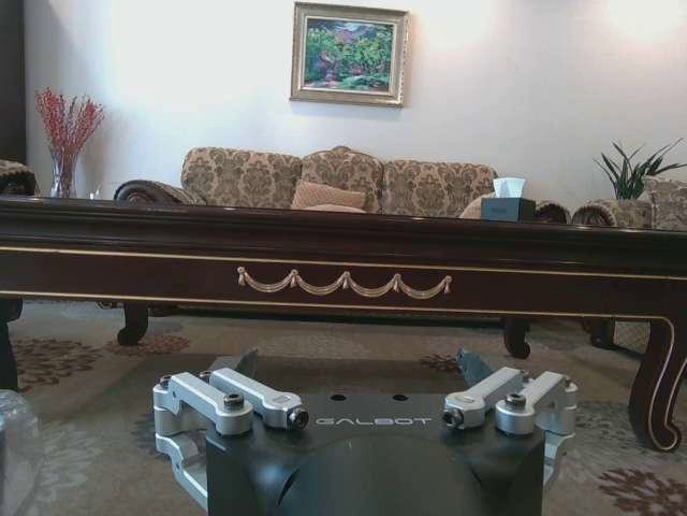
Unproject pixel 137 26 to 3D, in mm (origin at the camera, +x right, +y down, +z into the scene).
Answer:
(-1365, -1596, 2836)

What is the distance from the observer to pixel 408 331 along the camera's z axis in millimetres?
1998

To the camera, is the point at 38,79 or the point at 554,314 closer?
the point at 554,314

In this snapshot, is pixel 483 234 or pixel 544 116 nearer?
pixel 483 234

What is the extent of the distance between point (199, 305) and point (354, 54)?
2563 millimetres

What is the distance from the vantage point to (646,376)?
3.188 ft

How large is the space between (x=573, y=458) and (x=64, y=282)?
1.140 metres

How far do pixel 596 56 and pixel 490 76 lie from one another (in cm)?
78.7

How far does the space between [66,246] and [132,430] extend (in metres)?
0.431

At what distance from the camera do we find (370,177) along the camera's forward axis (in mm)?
2707

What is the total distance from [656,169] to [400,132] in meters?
1.673

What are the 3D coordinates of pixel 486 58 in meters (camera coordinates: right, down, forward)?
(1.047, -1.427, 2.946)

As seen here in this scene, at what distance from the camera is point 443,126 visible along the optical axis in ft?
9.745

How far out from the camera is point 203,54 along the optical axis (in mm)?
2870

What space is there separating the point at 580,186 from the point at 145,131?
3.110m

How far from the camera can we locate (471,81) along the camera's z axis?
295.3cm

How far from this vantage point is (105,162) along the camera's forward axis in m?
2.892

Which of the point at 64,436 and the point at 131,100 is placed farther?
the point at 131,100

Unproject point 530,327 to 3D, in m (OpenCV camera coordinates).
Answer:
(1.011, 0.349, 2.199)

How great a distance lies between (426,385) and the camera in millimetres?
1314

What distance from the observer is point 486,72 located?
2953mm
